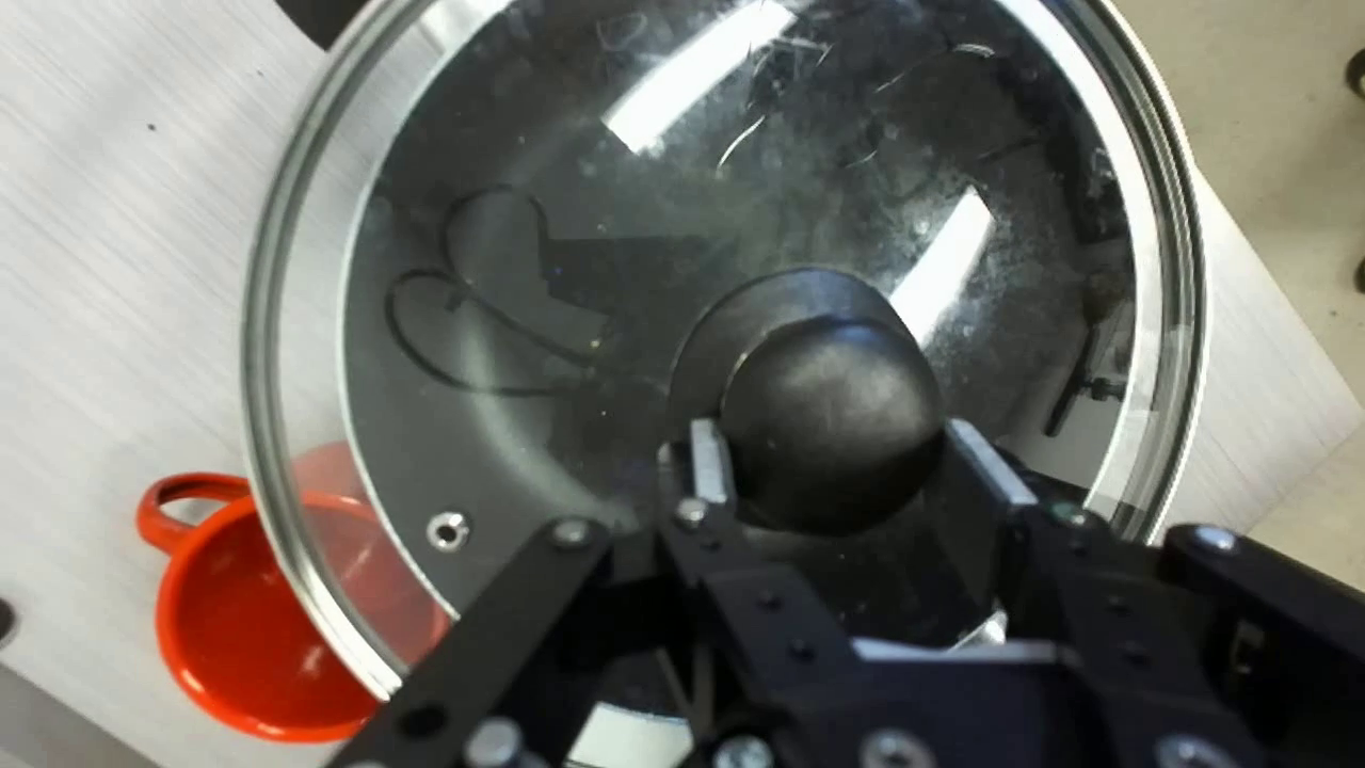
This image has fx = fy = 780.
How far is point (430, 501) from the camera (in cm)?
19.8
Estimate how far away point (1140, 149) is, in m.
0.207
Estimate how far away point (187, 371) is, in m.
0.317
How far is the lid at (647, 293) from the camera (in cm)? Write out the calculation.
Physical size ~ 24.5 cm
Opposite edges: (245, 376), (1186, 183)
Size in pixels = sqrt((1186 - 245)**2 + (376 - 183)**2) = 961 px
Distance = focal length * physical size / size in pixels = 780 * 24.5 / 961 = 19.9 cm
